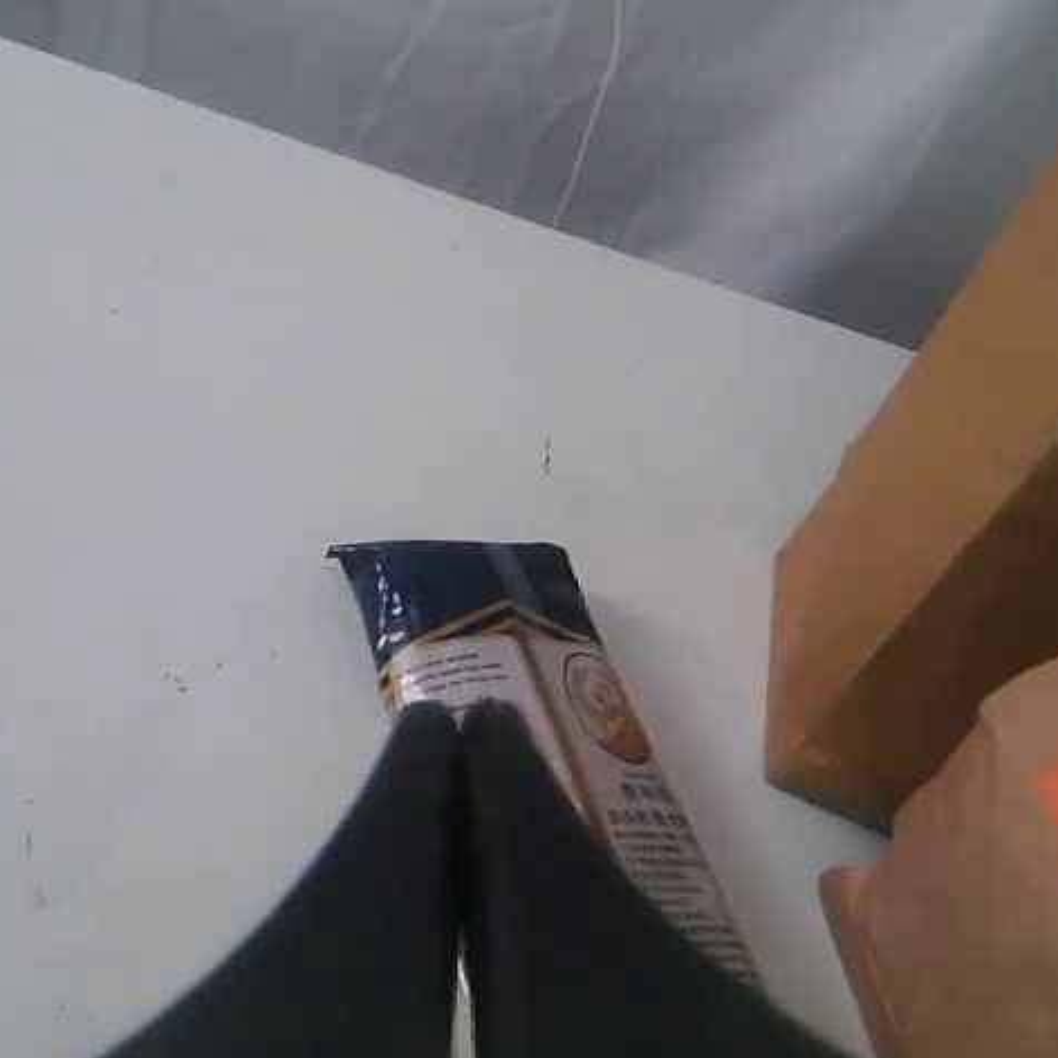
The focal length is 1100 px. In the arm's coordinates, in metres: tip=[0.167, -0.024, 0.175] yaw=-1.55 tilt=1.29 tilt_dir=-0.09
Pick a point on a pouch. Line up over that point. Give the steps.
Pouch: at (1052, 899)
Where the gripper would land: below the image
Gap right in the image ≈ 0.201 m
Gap up in the image ≈ 0.085 m
Image right, in the arm's axes = (cos(yaw), sin(yaw)) = (cos(-1.55), sin(-1.55)) = (0.021, -1.000)
Image up, in the arm's axes = (-sin(yaw), cos(yaw)) = (1.000, 0.021)
Move = gap right · image right + gap up · image up = 0.201 · (0.021, -1.000) + 0.085 · (1.000, 0.021) = (0.089, -0.199) m
Goal = tip + move = (0.167, -0.024) + (0.089, -0.199) = (0.256, -0.223) m
Length of the move = √(0.089² + (-0.199)²) = 0.218 m
Lined up already (within 0.02 m)? 0.218 ≥ 0.02, so no
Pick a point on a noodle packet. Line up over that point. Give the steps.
Noodle packet: at (480, 592)
Where the gripper would land: below the image
Gap right in the image ≈ 0.069 m
Gap up in the image ≈ 0.206 m
Image right, in the arm's axes = (cos(yaw), sin(yaw)) = (cos(-1.55), sin(-1.55)) = (0.021, -1.000)
Image up, in the arm's axes = (-sin(yaw), cos(yaw)) = (1.000, 0.021)
Move = gap right · image right + gap up · image up = 0.069 · (0.021, -1.000) + 0.206 · (1.000, 0.021) = (0.207, -0.065) m
Goal = tip + move = (0.167, -0.024) + (0.207, -0.065) = (0.374, -0.089) m
Length of the move = √(0.207² + (-0.065)²) = 0.217 m
Lined up already (within 0.02 m)? 0.217 ≥ 0.02, so no
